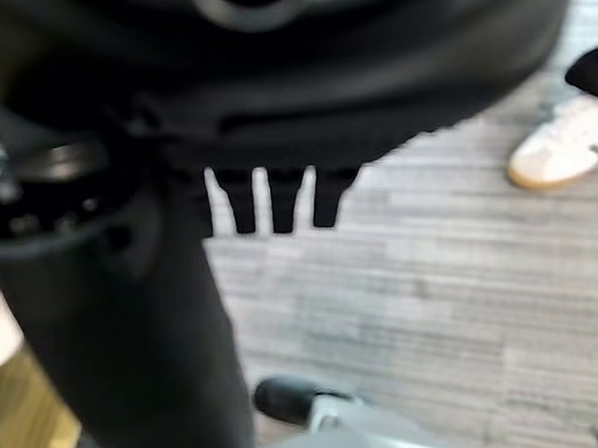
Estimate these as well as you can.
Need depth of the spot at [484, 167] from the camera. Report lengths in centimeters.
65.6 cm

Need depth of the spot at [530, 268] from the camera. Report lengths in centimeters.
57.4 cm

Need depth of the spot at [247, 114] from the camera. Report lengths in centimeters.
5.4 cm

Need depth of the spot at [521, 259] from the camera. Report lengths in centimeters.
58.2 cm

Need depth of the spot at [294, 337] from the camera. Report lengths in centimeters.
59.6 cm

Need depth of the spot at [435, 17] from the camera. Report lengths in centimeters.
4.7 cm

